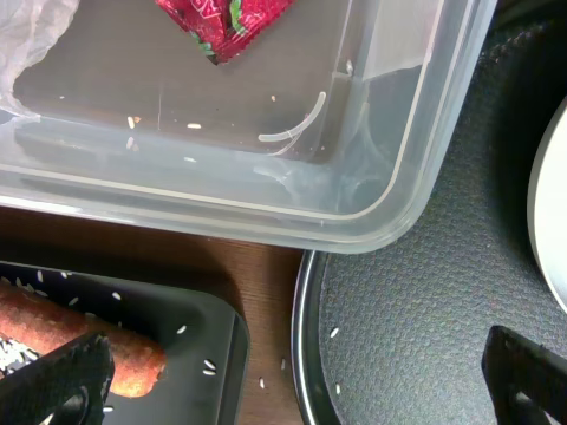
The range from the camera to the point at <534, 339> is 21.7 centimeters.
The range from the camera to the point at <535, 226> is 18.0 centimeters.
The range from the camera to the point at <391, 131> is 10.7 centimeters.
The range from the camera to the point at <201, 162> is 19.3 centimeters.
